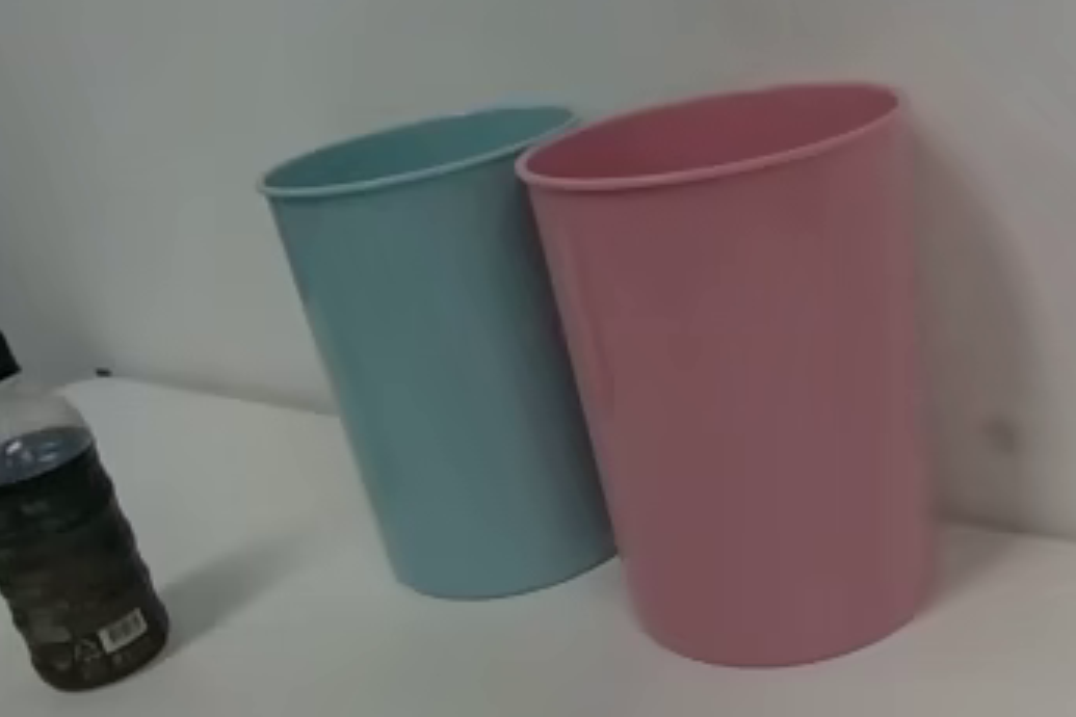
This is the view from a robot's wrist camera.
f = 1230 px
(1) Roughly how long would you say the pink bin at 740,325 is? Use a full sentence.
Solution: The longest measurement of the pink bin at 740,325 is around 26.4 centimeters.
(2) Could you tell me the width of the pink bin at 740,325? Tell me briefly.
Solution: The pink bin at 740,325 has a width of 14.2 centimeters.
(3) Which is nearer to us in this shot, the pink bin at 740,325 or the light blue bin at 422,285? Use a full sentence.
Solution: Out of the pink bin at 740,325 and the light blue bin at 422,285, closest to the camera is the pink bin.
